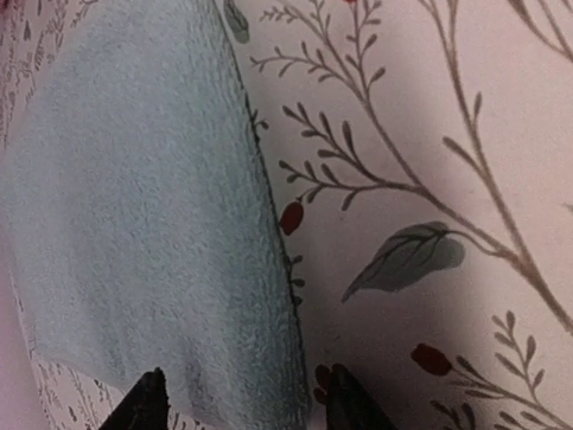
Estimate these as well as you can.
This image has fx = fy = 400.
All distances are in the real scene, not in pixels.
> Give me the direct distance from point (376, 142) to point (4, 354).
~0.488 m
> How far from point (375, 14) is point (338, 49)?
~0.012 m
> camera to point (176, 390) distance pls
~0.139 m
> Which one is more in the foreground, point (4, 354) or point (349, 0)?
point (349, 0)
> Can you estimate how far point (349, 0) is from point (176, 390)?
~0.140 m
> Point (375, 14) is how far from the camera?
~0.081 m
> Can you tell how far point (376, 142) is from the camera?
~0.086 m
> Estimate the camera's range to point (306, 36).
~0.094 m
